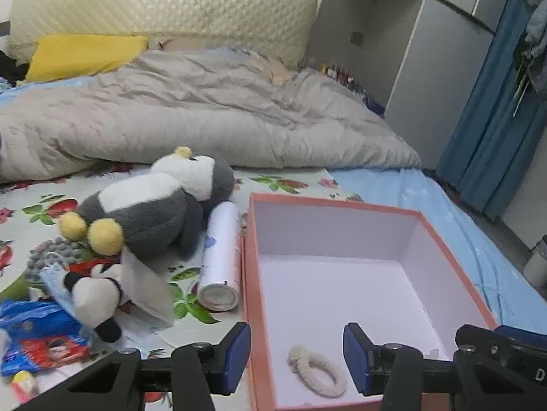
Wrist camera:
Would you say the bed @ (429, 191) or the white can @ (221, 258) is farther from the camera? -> the bed
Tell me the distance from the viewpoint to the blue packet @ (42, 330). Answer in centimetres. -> 32.4 cm
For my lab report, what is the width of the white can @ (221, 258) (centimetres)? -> 5.5 cm
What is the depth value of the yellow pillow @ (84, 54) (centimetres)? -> 119.2 cm
